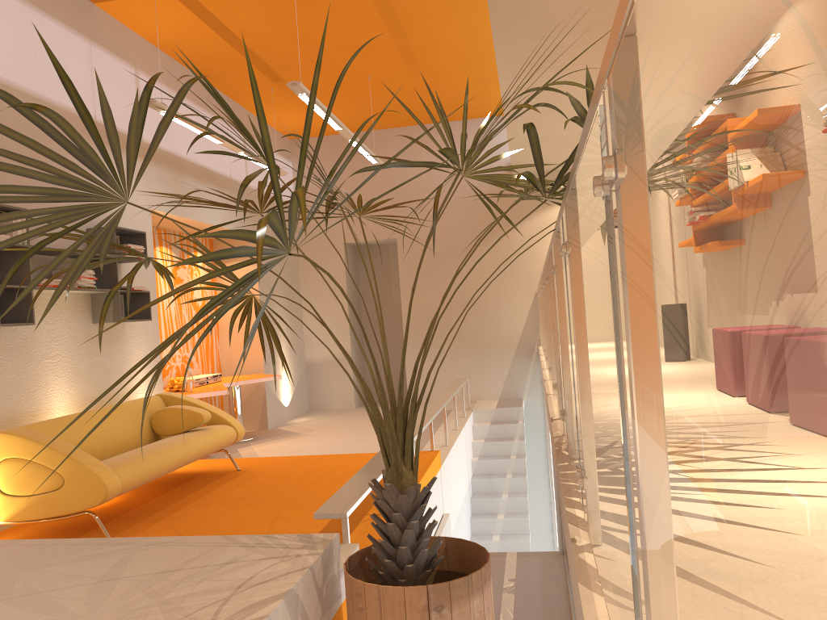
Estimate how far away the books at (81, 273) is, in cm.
545.8
